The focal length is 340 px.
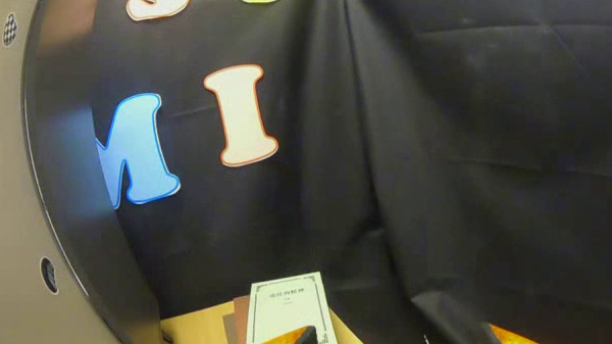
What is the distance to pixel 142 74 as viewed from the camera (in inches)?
30.14

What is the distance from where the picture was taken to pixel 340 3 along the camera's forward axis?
3.035ft

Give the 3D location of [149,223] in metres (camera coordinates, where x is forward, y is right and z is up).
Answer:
(0.798, -0.429, -0.139)

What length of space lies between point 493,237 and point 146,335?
78.4cm

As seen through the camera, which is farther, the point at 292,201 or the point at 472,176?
the point at 292,201

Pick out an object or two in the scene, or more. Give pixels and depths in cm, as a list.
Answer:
- book (292, 310): 59.3 cm

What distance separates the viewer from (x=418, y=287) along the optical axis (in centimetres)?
85.0

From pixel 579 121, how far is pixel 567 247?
1.024 feet

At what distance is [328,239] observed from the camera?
1017 millimetres

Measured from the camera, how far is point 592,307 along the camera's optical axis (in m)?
0.46

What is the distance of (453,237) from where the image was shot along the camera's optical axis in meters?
0.75

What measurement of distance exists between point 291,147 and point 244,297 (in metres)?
0.50

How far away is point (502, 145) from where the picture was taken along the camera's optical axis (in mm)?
612

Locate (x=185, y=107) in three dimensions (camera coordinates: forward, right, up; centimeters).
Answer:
(83.7, -33.7, 19.7)

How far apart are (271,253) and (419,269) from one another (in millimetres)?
448

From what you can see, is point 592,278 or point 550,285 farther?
point 550,285

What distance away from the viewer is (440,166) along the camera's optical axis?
2.476 feet

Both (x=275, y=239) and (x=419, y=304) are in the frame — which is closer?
(x=419, y=304)
